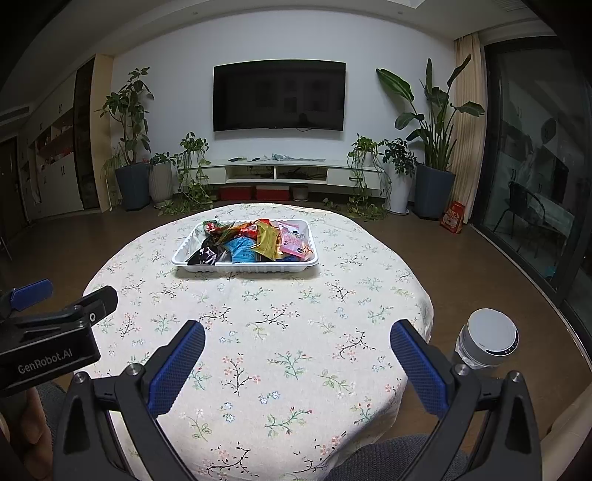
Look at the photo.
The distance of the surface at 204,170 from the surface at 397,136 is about 215 cm.
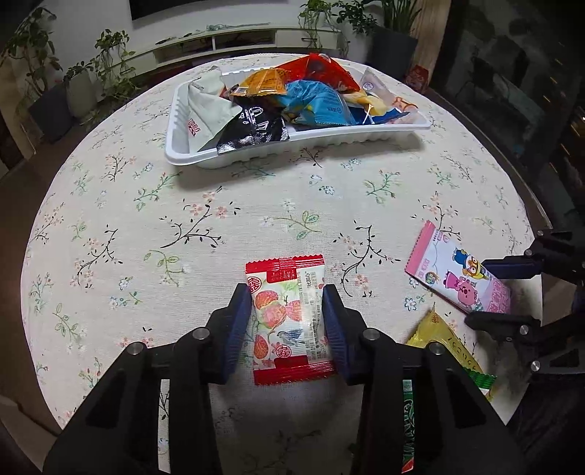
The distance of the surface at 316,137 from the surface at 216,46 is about 204 cm.
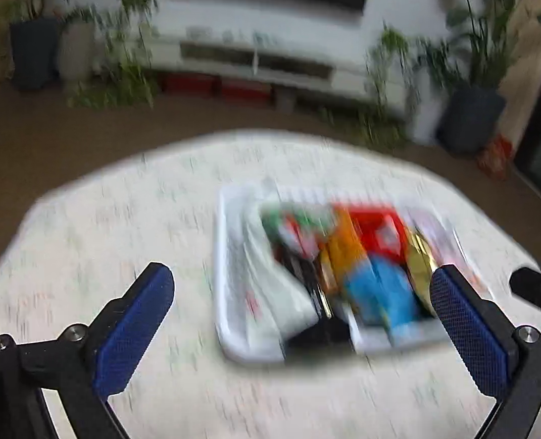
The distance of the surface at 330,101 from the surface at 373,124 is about 37 cm.
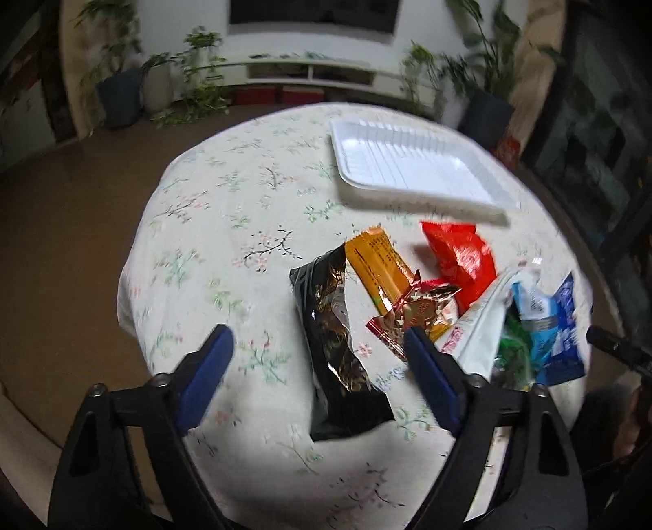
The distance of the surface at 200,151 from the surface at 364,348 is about 34 cm.
